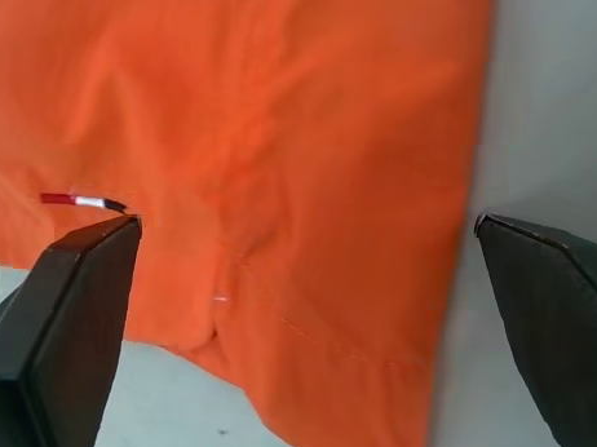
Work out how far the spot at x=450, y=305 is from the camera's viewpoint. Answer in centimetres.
10.5 centimetres
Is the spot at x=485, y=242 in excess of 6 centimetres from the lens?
yes
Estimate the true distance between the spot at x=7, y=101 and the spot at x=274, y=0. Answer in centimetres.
10.1 centimetres
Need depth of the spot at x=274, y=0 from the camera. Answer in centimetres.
9.9 centimetres
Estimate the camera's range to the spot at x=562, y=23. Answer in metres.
0.088 metres
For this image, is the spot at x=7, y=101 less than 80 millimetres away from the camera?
no
